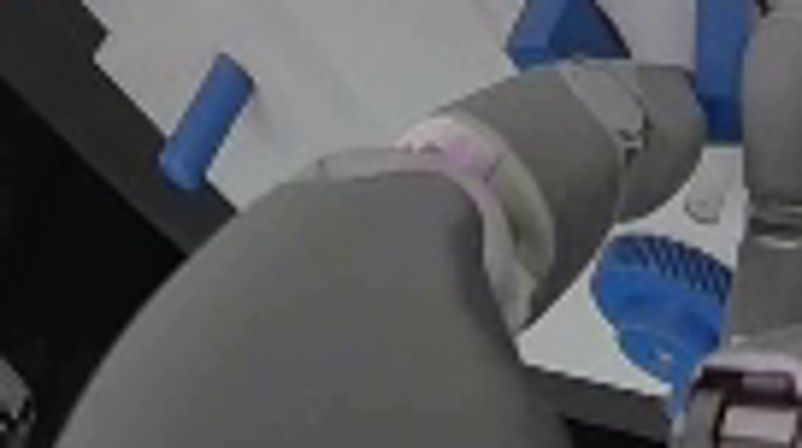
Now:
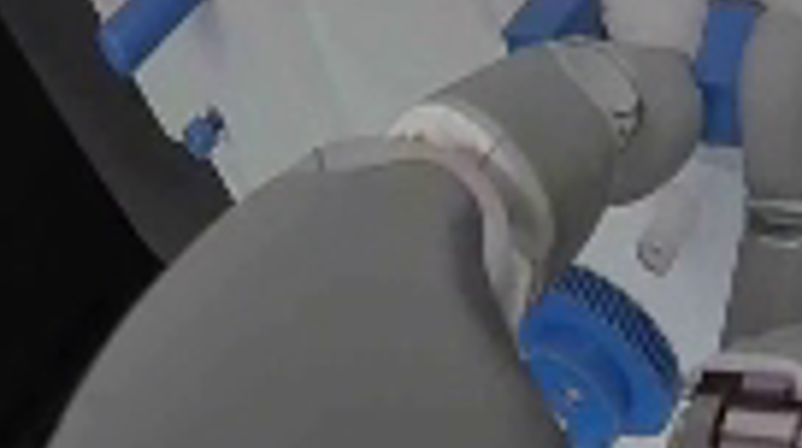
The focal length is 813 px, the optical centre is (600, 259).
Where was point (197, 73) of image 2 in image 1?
[260, 160]
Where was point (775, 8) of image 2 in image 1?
out of view
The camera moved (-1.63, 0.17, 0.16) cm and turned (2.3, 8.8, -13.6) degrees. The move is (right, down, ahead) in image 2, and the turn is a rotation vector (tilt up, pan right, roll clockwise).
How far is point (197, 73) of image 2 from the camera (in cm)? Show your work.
Match in image 1: (260, 160)
Lens distortion: too large to triangulate
Depth by eye ≈ 27.3 cm
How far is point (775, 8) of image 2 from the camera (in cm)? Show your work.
Match in image 1: out of view, so can't triangulate
Depth by eye ≈ 13.6 cm
